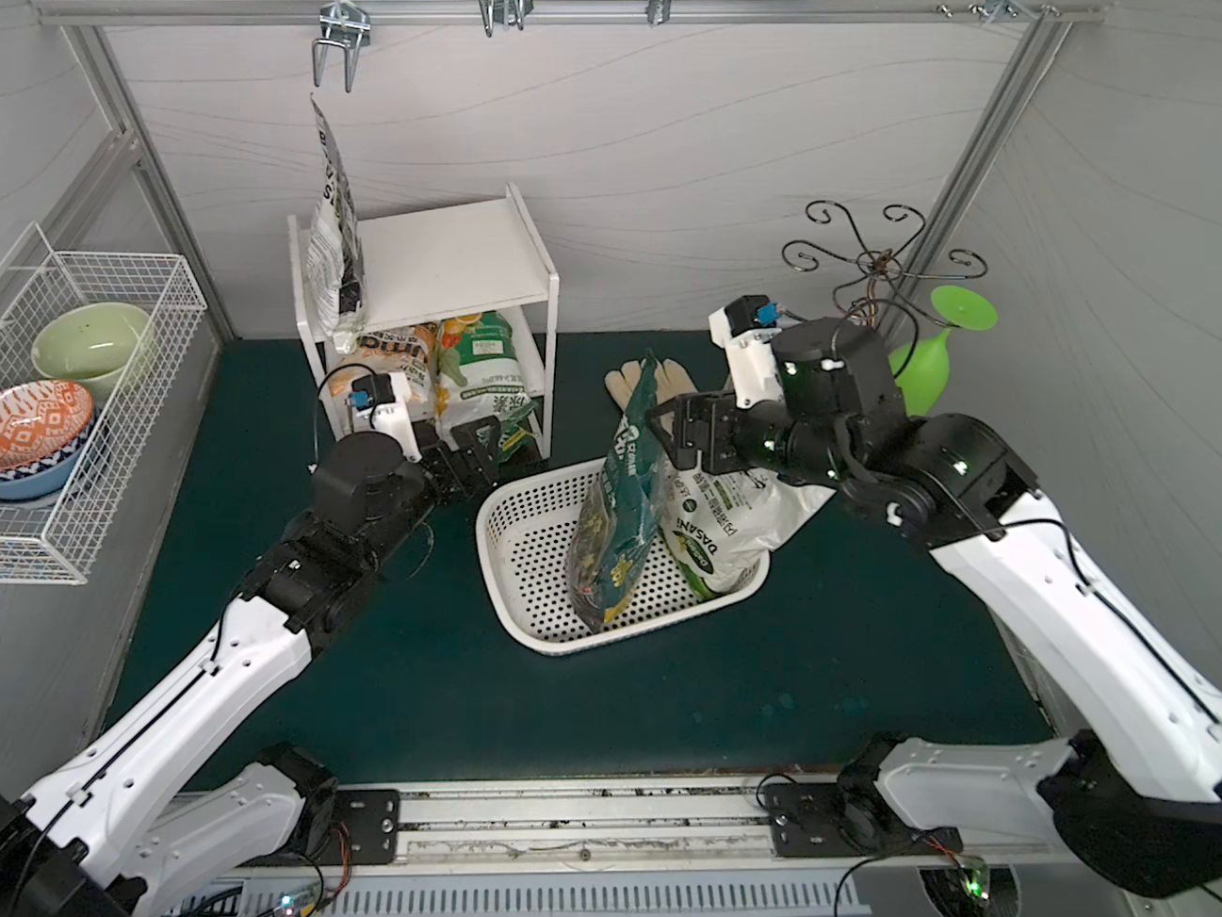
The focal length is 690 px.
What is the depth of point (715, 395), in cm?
57.8
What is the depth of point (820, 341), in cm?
47.2
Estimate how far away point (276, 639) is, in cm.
50.1
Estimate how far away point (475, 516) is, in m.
0.903
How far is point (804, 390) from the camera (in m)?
0.471
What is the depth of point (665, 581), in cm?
93.2
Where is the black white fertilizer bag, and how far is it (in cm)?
(336, 287), 69.0 cm
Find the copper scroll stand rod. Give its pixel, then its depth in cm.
(836, 242), 90.5 cm
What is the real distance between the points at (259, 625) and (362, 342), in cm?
44.2
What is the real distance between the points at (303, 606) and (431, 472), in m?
0.179
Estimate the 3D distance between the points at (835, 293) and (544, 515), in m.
0.481
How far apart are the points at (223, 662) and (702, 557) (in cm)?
58.6
